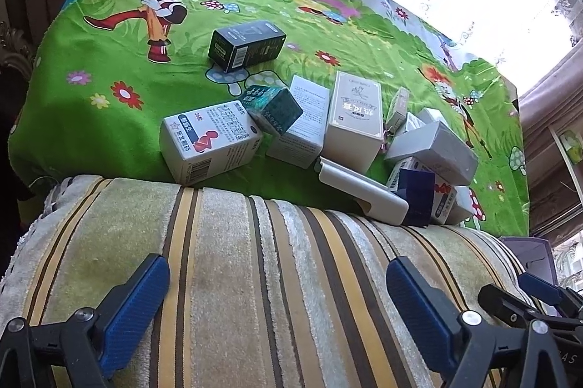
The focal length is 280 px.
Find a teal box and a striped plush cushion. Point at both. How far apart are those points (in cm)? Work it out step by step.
Teal box: at (275, 111), depth ≈ 20.3 cm
Striped plush cushion: at (264, 318), depth ≈ 10.6 cm
Difference across the image ≈ 10.7 cm
Depth difference = 20.3 - 10.6 = 9.7 cm
Straight-line distance = sqrt(difference across the image^2 + depth difference^2) = sqrt(10.7^2 + 9.7^2) = 14.4 cm
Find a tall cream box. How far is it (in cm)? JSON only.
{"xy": [355, 122], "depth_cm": 23.8}
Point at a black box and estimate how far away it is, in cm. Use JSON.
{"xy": [247, 46], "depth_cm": 27.8}
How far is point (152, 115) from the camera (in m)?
0.232
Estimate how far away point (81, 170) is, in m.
0.190
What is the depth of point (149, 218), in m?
0.137
